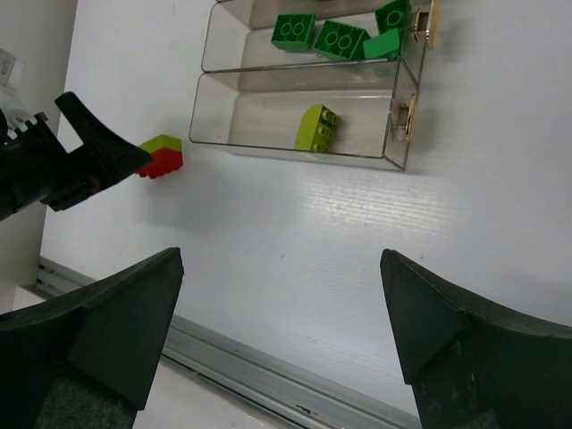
Straight-line distance from the fingertips of the gripper to the metal rail at pixel (268, 376): greater than 70 cm?
Answer: no
With fingertips that can travel 20 cm in a straight line, would the gripper fail to reach the bins at pixel (250, 117)?
Answer: yes
